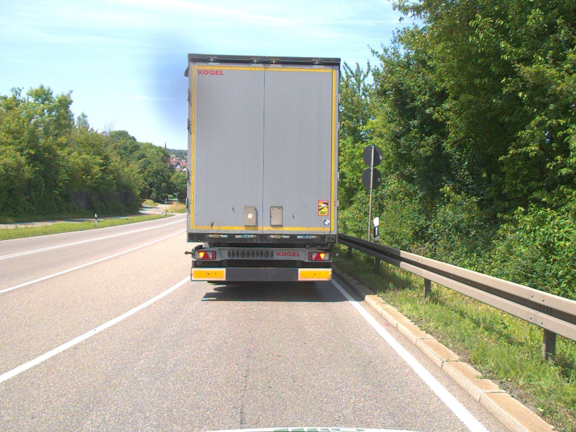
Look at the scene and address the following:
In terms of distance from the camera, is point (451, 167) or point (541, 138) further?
point (451, 167)

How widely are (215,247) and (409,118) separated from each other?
7907 millimetres

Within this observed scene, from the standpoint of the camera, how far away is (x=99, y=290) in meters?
10.9

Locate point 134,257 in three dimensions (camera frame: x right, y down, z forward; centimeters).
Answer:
(-482, 124, 1828)

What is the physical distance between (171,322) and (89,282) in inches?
185

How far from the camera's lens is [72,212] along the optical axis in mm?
67834

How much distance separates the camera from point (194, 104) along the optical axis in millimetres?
9654

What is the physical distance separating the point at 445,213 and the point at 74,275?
983cm

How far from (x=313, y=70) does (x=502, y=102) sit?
4.41 meters

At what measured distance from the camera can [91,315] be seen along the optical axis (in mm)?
8262

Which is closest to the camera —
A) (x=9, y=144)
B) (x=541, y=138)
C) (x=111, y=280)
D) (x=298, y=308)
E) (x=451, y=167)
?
(x=298, y=308)

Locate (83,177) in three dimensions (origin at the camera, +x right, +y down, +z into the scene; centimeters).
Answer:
(-2554, -457, 7272)

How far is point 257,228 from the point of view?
9703 mm

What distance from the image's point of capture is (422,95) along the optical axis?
52.7ft

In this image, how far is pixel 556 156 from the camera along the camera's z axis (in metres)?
11.5

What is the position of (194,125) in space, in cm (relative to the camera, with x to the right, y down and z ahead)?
(-154, -143, 964)

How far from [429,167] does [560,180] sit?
20.4 ft

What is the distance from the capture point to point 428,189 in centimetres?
1748

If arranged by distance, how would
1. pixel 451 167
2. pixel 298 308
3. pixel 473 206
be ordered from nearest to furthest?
pixel 298 308 < pixel 473 206 < pixel 451 167

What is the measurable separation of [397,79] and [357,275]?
6397 mm

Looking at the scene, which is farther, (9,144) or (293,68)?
(9,144)

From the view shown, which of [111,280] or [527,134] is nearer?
[527,134]

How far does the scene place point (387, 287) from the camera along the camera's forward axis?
10931 millimetres
